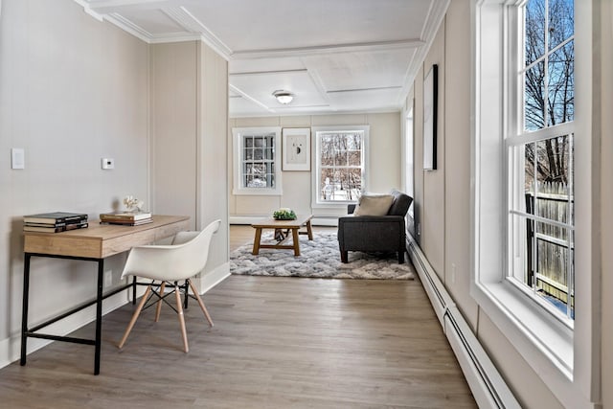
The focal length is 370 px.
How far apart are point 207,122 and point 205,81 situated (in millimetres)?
373

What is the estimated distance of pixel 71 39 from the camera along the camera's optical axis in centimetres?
258

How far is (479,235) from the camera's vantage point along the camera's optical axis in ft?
6.12

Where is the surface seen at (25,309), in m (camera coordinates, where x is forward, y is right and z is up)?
(2.14, -1.64, -0.61)

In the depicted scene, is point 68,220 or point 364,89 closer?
point 68,220

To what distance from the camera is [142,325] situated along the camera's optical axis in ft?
8.80

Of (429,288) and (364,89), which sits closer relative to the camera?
(429,288)

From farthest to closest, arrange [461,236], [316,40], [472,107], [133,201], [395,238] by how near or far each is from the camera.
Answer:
[395,238], [316,40], [133,201], [461,236], [472,107]

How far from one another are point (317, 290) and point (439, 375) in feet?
5.47

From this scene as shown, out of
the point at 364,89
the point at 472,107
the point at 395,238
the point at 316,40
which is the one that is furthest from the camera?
the point at 364,89

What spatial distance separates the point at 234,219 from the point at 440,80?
6010 mm

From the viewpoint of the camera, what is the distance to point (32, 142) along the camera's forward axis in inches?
89.6

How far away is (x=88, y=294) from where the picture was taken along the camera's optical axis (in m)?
2.77

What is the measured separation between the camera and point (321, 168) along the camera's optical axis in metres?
7.98

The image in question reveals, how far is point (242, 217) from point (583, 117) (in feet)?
24.9

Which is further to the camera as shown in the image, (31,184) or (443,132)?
(443,132)

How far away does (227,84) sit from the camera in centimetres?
396

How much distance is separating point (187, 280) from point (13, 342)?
1033mm

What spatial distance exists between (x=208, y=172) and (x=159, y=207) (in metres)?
0.56

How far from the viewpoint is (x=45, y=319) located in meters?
2.41

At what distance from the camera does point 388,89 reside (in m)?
5.79

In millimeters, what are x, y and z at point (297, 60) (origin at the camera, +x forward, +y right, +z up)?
(4309, -107, 1684)

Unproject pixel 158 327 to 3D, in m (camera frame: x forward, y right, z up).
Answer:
(2.66, -1.07, -0.89)
